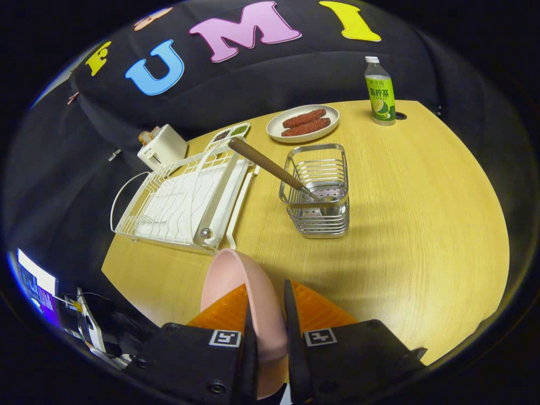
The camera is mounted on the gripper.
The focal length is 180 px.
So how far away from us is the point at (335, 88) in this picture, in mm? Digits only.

518

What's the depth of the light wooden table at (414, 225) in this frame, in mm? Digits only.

195

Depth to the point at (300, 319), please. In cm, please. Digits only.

8.0

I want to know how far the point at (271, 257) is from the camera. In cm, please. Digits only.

25.9

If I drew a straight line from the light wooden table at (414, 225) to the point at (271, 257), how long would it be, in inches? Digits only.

8.5

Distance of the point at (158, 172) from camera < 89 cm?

yes

